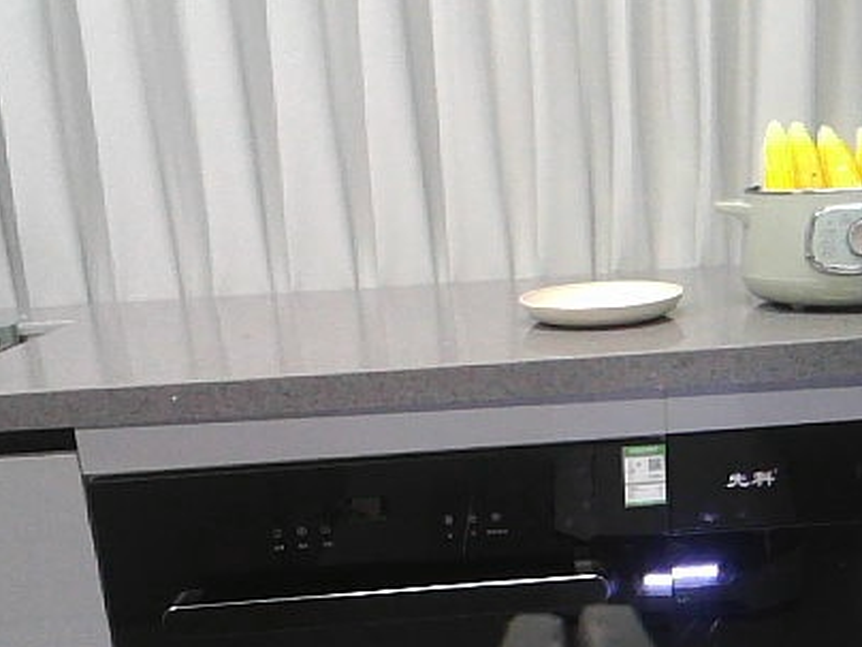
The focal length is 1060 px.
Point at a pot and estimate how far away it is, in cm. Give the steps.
Position in the image: (826, 246)
Opposite edges: (848, 189), (857, 304)
Apparent span = √((857 - 848)² + (304 - 189)²) = 115 px
True span ≈ 12.3 cm
Distance = focal length × true span / apparent span = 1060 × 12.3 / 115 = 113.4 cm
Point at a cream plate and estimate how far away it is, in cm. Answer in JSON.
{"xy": [579, 306], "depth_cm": 128.5}
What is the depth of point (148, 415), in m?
1.045
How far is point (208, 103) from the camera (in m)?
1.583
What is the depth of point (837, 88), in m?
1.619
